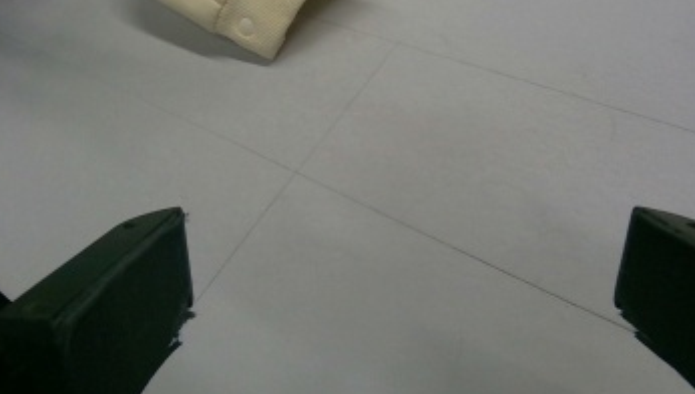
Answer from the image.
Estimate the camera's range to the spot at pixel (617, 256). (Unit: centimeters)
about 15.4 cm

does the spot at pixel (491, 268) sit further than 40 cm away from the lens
nope

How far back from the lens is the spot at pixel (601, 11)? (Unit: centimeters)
about 21.8 cm

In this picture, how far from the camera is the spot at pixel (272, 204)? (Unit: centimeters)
about 19.2 cm

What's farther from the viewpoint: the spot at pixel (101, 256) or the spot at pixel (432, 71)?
the spot at pixel (432, 71)

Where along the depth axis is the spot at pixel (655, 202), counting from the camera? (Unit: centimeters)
about 16.3 cm

